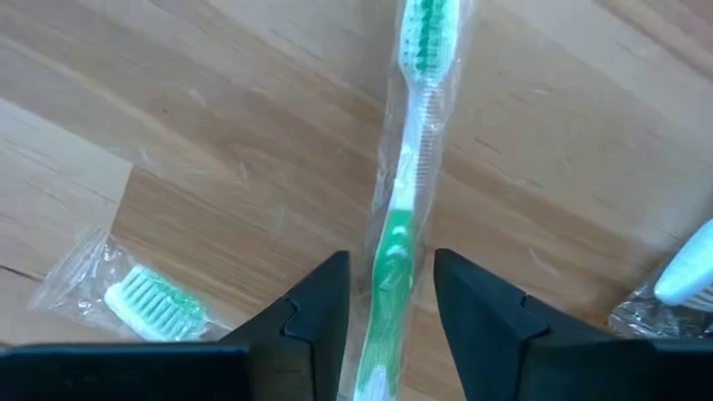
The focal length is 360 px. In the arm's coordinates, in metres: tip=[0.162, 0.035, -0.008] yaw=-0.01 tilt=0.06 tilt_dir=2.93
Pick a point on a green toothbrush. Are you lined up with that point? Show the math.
Green toothbrush: pixel (429, 23)
Where the gripper would land: (398, 250)
Error right in the image ≈ 0.006 m
Error up in the image ≈ 0.066 m
Image right, in the arm's axes = (cos(yaw), sin(yaw)) = (cos(-0.01), sin(-0.01)) = (1.000, -0.010)
Image up, in the arm's axes = (-sin(yaw), cos(yaw)) = (0.010, 1.000)
Move = error right × image right + error up × image up = 0.006 × (1.000, -0.010) + 0.066 × (0.010, 1.000) = (0.007, 0.066) m
Target = tip + move = (0.162, 0.035) + (0.007, 0.066) = (0.169, 0.101) m
Distance to move = √(0.007² + 0.066²) = 0.066 m
Lined up (within 0.02 m)? 0.066 ≥ 0.02, so no
